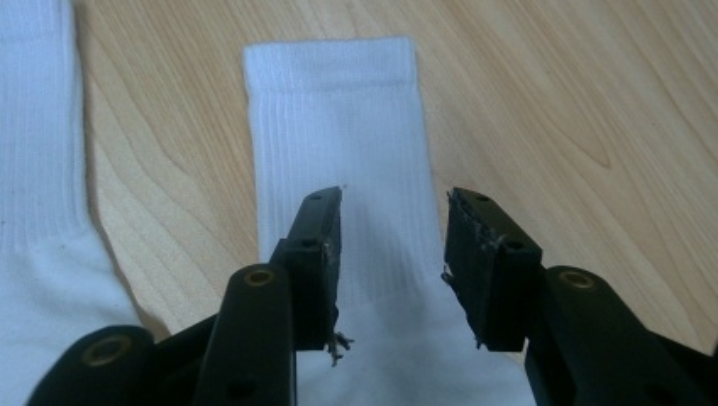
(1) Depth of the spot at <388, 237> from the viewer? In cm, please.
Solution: around 14.8 centimeters
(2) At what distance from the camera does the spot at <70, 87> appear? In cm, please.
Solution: around 14.0 centimeters
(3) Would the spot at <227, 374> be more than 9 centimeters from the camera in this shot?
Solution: no
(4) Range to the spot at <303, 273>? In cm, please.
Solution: around 7.4 centimeters
